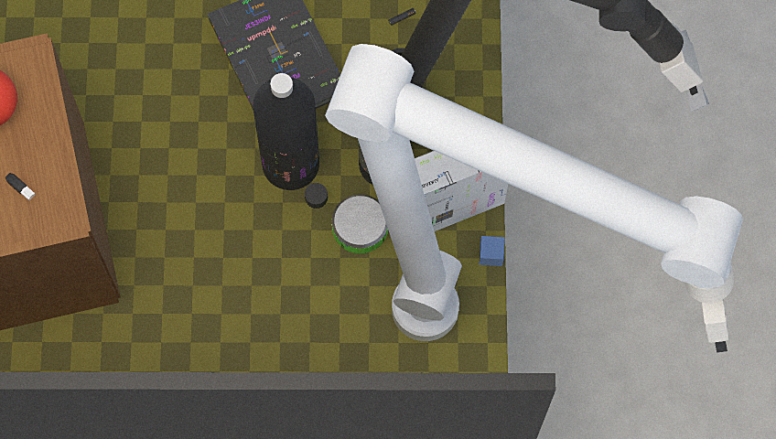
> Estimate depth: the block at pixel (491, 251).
Around 2.78 meters
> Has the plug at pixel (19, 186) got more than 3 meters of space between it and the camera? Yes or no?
No
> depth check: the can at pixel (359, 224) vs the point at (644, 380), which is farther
The point at (644, 380)
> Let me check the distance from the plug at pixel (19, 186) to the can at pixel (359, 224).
Around 0.54 meters
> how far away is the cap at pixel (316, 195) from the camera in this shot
Around 2.82 meters
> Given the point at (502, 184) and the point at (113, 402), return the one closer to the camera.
The point at (113, 402)
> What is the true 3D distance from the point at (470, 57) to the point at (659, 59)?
Around 0.39 meters
